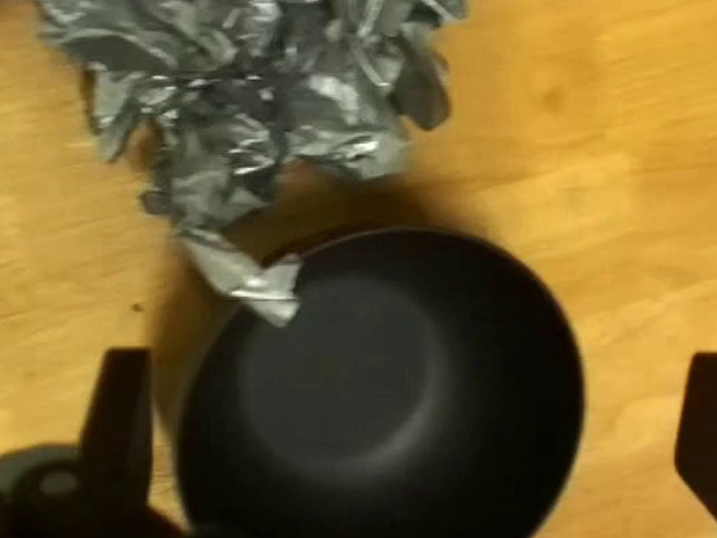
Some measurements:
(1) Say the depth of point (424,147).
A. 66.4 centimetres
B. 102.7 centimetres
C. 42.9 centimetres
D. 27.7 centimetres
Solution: C.
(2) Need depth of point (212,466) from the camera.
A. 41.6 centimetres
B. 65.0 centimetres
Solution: A.
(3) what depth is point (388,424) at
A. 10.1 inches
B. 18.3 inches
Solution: B.
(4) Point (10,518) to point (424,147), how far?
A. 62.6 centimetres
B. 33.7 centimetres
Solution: B.
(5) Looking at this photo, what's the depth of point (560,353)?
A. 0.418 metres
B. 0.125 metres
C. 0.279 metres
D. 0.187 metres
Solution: A.
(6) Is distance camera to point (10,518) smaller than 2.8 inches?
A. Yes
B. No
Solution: B.
